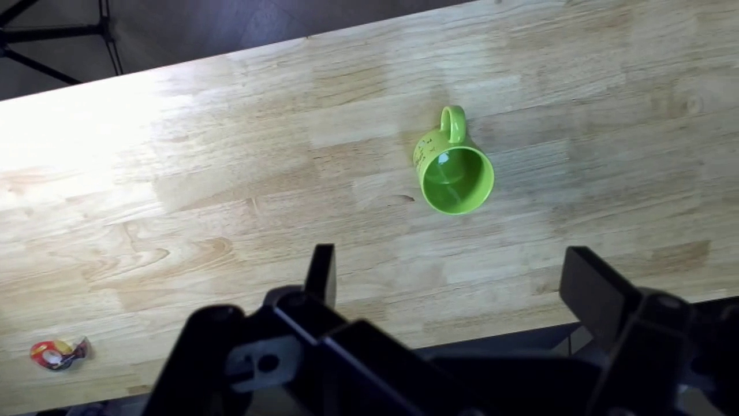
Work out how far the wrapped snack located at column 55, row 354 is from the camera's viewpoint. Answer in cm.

69.3

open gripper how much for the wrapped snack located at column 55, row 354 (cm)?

4.9

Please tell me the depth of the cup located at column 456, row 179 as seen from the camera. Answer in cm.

57.8

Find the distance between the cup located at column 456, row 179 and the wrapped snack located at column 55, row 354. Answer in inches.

27.6

